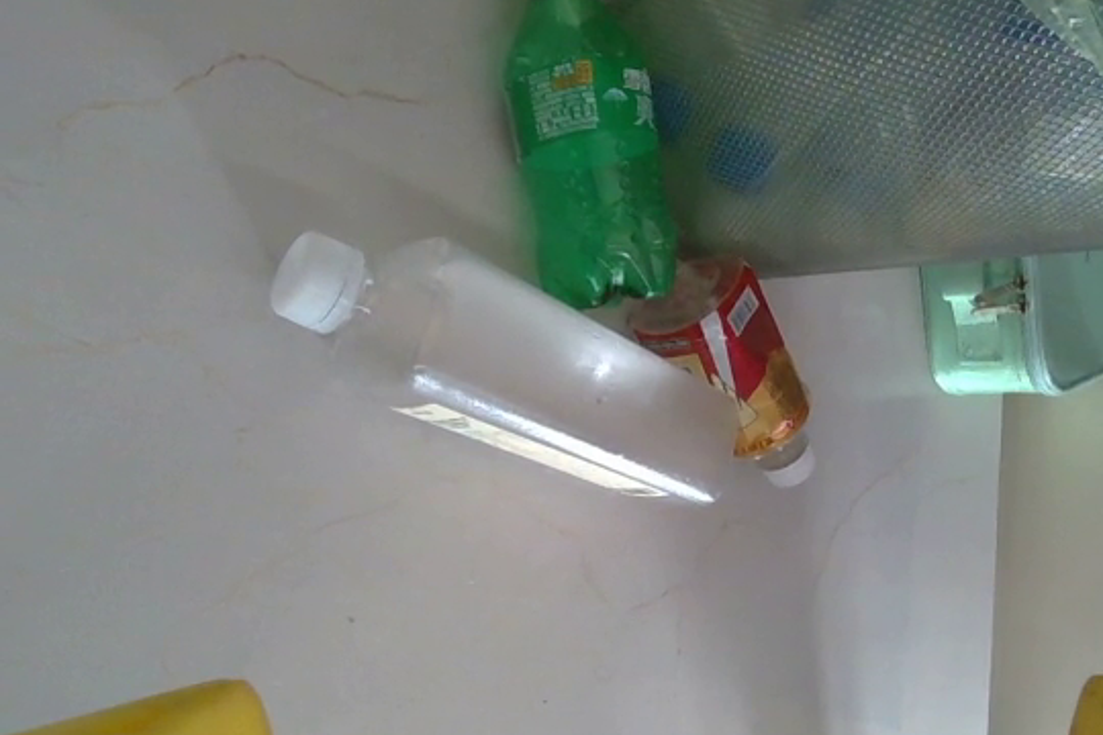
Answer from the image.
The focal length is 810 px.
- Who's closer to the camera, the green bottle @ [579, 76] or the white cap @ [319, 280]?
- The white cap
